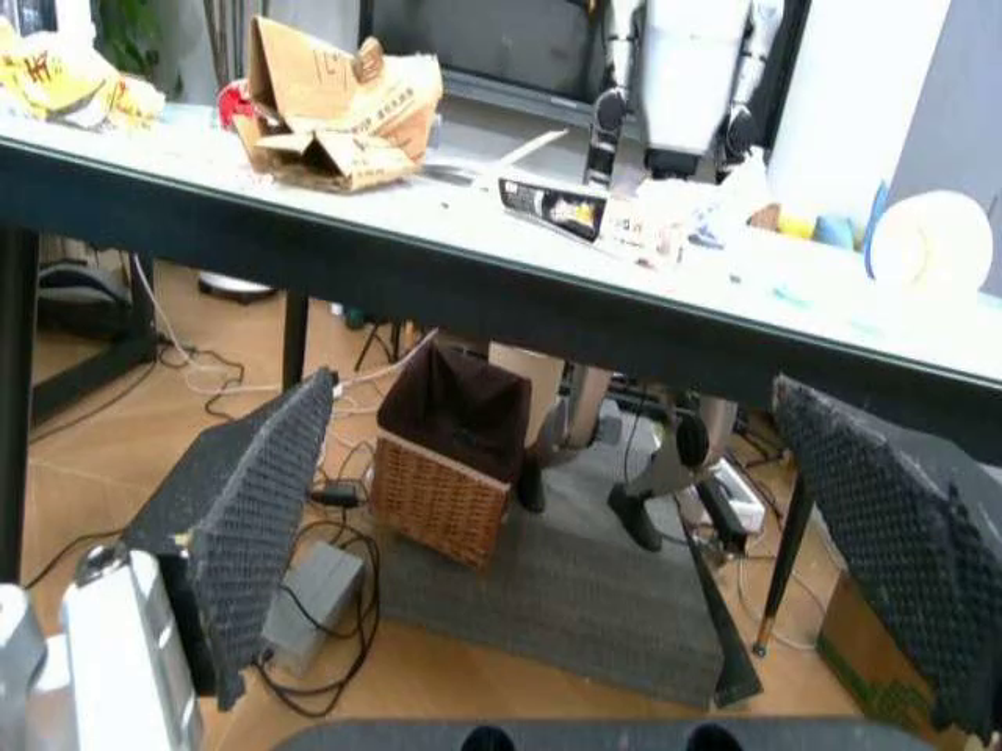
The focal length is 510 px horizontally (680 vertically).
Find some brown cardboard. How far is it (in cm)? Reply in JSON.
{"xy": [857, 648], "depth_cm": 119.9}
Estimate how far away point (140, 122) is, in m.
0.408
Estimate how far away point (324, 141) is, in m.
0.362
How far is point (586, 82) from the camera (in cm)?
235.4
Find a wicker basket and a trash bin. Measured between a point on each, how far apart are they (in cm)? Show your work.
Wicker basket: pixel (429, 496), depth ≈ 111.7 cm
Trash bin: pixel (454, 413), depth ≈ 145.8 cm
Difference across the image ≈ 12.2 cm
Depth difference = 145.8 - 111.7 = 34.1 cm
Straight-line distance = √(difference across the image² + depth difference²) = √(12.2² + 34.1²) = 36.2 cm
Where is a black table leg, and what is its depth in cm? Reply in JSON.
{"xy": [799, 515], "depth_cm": 110.8}
